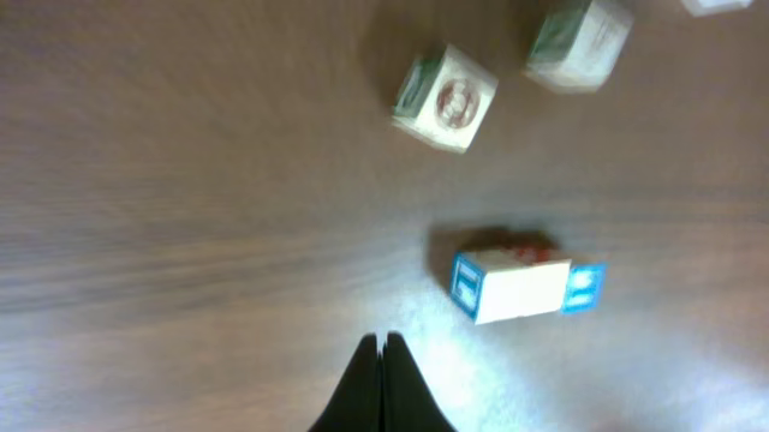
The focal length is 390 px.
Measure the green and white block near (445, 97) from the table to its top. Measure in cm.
3.1 cm.
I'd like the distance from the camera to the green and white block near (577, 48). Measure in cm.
19.8 cm.
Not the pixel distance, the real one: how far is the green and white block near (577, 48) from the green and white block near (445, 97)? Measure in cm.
8.0 cm.
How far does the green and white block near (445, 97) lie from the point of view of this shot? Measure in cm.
17.9 cm.
